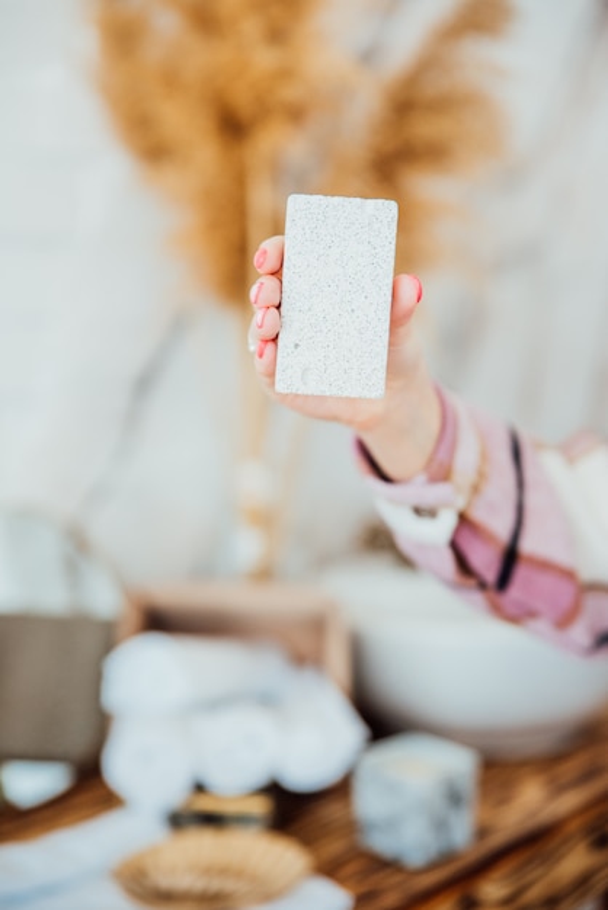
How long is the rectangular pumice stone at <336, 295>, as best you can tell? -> 0.11 m
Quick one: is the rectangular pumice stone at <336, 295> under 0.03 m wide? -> No
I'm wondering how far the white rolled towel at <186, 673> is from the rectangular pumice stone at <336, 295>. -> 0.50 m
